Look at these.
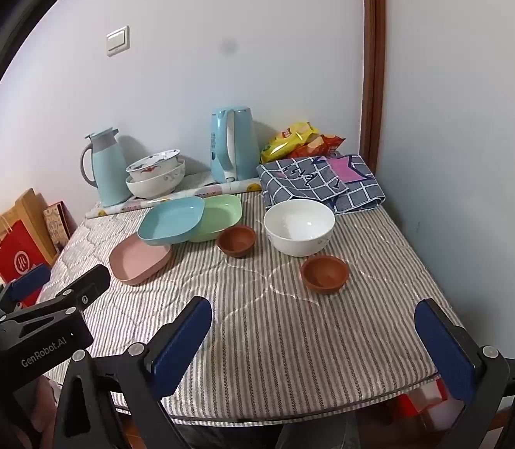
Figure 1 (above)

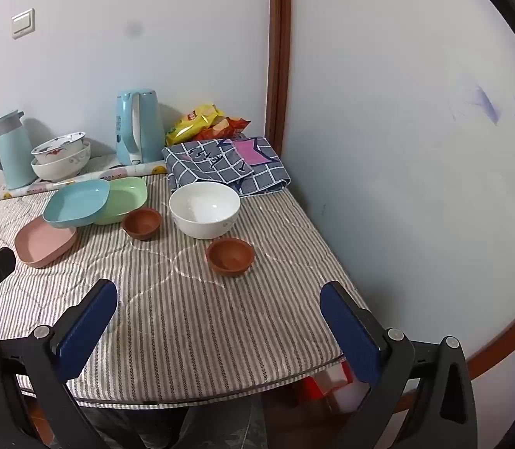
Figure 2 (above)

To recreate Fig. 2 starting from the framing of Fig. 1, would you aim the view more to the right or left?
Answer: Right.
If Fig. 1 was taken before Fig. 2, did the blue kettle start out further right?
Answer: Yes.
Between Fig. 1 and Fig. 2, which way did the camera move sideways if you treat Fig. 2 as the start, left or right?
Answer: Left.
